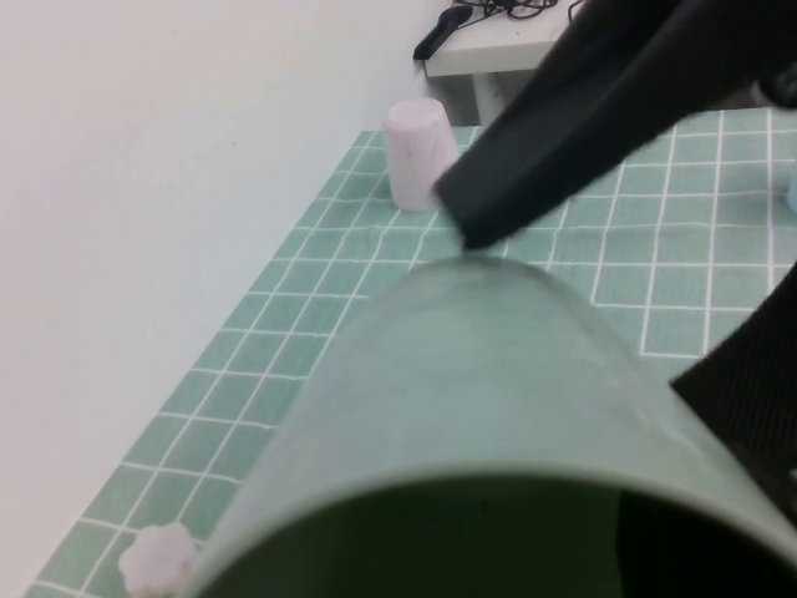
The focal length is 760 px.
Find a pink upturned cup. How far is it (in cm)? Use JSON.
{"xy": [417, 152], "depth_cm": 62.8}
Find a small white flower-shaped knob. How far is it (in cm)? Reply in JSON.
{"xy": [156, 556], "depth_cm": 29.8}
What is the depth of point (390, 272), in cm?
61.7
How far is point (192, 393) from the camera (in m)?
0.563
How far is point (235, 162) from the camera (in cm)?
59.8
